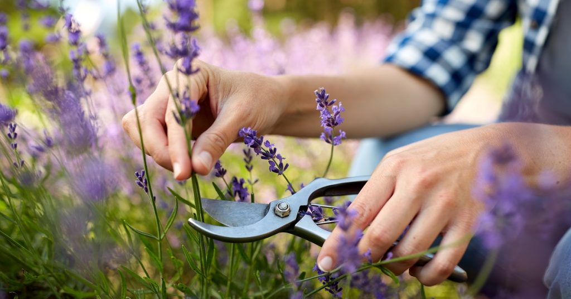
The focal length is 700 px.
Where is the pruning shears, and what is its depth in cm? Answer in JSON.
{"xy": [286, 217], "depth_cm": 49.8}
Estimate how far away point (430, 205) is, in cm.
47.5
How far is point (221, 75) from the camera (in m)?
0.52
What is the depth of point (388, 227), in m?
0.46
